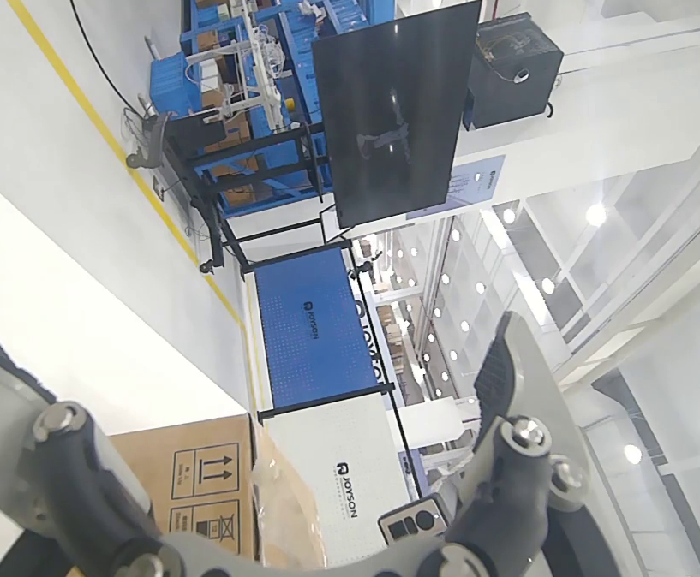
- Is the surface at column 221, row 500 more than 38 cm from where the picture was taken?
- No
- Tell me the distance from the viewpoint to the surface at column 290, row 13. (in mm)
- 3676 mm
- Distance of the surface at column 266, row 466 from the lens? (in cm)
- 30.1 cm
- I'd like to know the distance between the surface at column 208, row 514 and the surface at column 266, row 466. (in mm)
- 57 mm
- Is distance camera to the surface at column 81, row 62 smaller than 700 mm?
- No
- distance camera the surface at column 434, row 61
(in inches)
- 88.9 in
